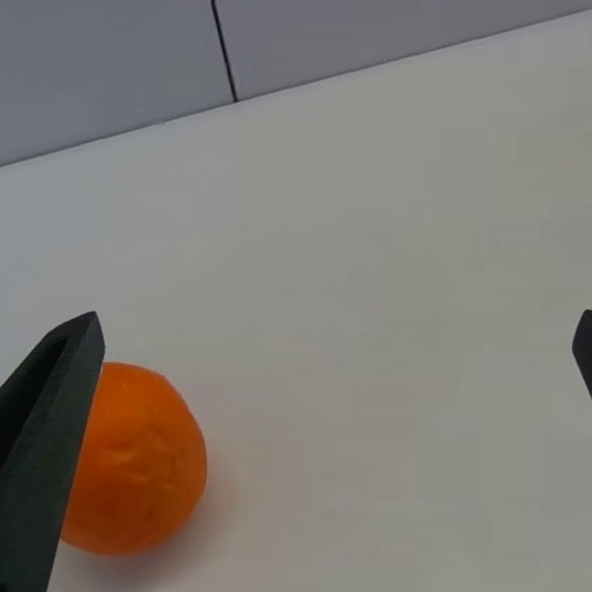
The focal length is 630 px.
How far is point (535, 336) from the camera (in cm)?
32.4
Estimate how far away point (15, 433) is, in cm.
9.0
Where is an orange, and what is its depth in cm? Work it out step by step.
Pixel: (137, 459)
Opposite edges: (123, 555), (163, 377)
Size in the image = √((163 - 123)² + (555 - 377)²) = 182 px
True size ≈ 7.1 cm
Distance = focal length × true size / size in the image = 630 × 7.1 / 182 = 24.6 cm
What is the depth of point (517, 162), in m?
0.442
